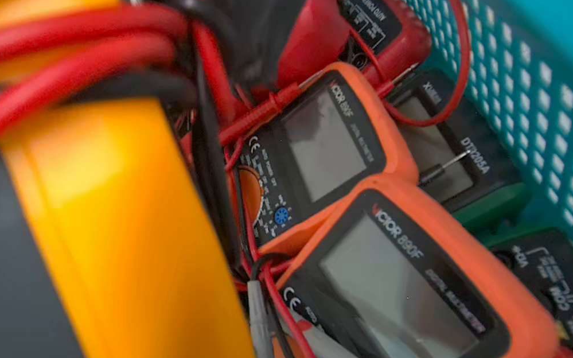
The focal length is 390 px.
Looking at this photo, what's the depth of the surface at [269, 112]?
About 232 mm
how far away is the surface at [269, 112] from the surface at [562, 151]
About 131 mm
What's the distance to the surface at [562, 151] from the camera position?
About 159 mm
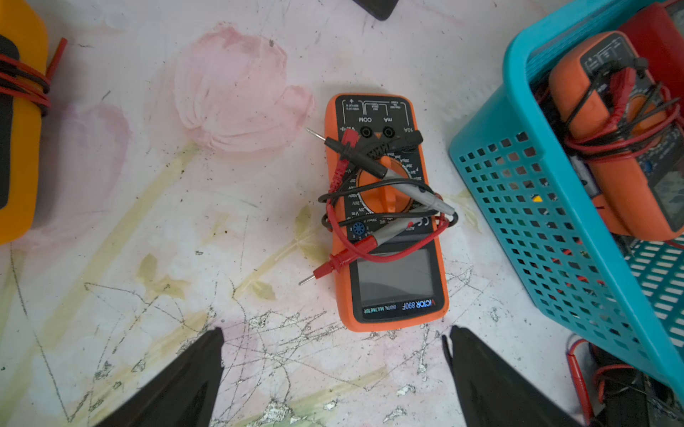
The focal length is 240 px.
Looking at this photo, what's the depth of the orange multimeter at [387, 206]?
About 173 mm
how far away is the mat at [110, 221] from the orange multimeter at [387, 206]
About 196 mm
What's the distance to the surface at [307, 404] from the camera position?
About 184 mm
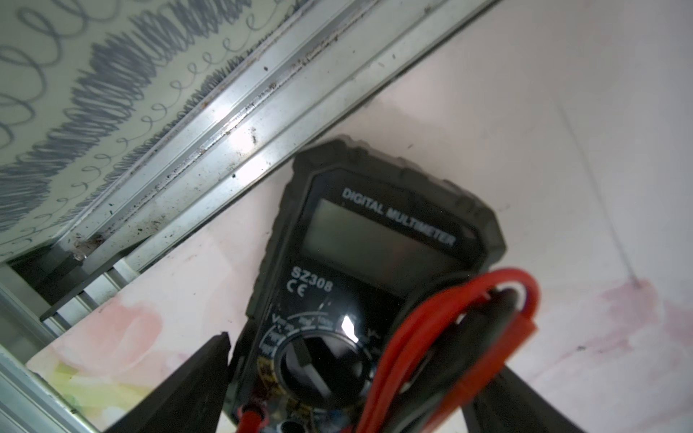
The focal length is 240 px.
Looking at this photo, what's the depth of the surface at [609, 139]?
About 81 mm
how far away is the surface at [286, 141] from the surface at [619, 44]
About 118 mm
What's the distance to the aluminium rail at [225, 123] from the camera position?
About 130 mm
